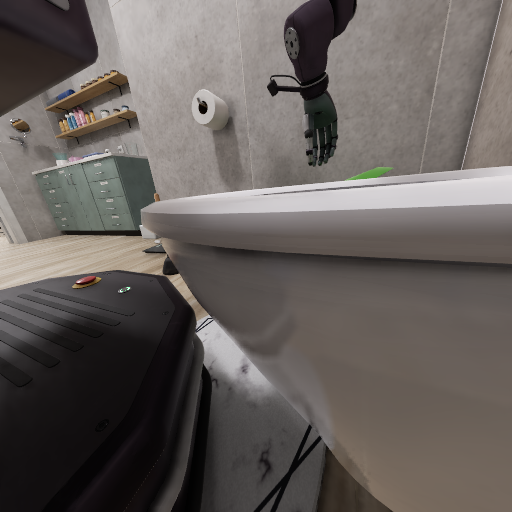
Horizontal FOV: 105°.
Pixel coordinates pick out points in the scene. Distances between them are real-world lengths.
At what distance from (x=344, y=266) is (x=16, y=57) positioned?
0.283 metres

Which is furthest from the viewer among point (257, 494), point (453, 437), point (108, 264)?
point (108, 264)

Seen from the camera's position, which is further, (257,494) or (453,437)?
(257,494)

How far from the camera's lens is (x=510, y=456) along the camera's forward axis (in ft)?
0.272

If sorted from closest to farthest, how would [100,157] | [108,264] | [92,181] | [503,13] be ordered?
[503,13] → [108,264] → [100,157] → [92,181]

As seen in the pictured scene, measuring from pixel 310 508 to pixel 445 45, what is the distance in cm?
104.5

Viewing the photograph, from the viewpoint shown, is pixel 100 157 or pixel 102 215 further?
pixel 102 215

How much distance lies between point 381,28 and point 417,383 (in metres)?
0.907

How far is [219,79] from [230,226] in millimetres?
989

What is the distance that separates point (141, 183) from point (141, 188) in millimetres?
55

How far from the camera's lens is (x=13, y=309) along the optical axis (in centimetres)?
32.7

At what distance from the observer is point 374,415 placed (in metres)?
0.105

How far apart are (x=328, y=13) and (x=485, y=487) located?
62.2 cm

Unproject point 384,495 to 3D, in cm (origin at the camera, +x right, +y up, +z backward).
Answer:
(12.6, -23.5, -19.0)

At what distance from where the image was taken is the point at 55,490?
11.5 cm

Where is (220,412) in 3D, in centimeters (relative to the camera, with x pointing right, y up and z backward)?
(-6.9, -30.6, -37.8)

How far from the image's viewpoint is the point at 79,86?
239.0 cm

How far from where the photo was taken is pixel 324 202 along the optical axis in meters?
0.063

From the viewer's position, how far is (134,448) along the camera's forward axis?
0.447 ft

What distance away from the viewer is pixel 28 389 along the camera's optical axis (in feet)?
0.592

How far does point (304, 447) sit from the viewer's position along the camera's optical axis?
0.317m

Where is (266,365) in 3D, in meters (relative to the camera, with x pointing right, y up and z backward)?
(0.007, -0.078, -0.137)

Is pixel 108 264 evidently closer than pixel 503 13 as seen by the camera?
No
